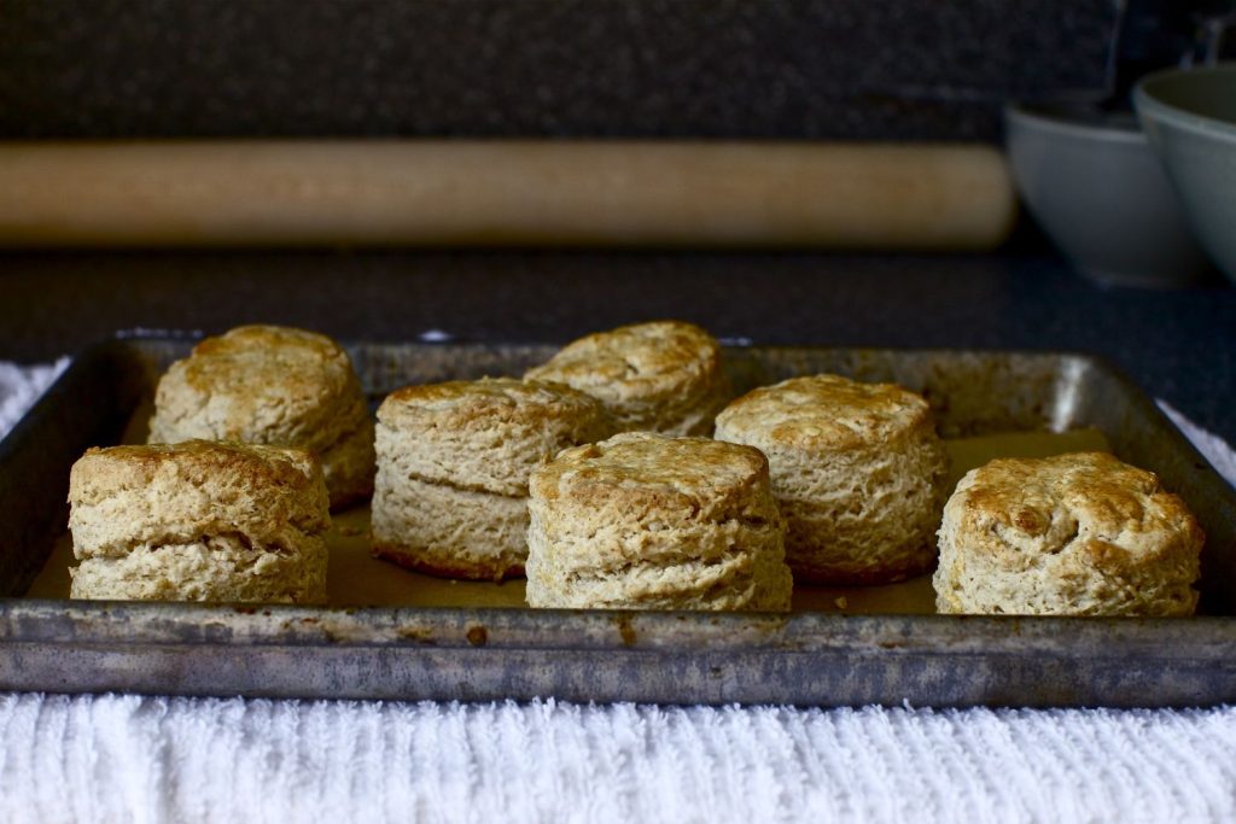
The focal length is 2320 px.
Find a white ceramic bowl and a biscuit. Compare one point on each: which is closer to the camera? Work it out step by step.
White ceramic bowl: pixel (1101, 197), depth ~ 90.1 cm
Biscuit: pixel (1067, 542), depth ~ 61.7 cm
Compare the depths: 61.7 < 90.1
Closer to the camera: biscuit
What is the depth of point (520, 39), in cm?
97.5
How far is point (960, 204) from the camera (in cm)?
95.3
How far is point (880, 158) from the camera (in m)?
0.945
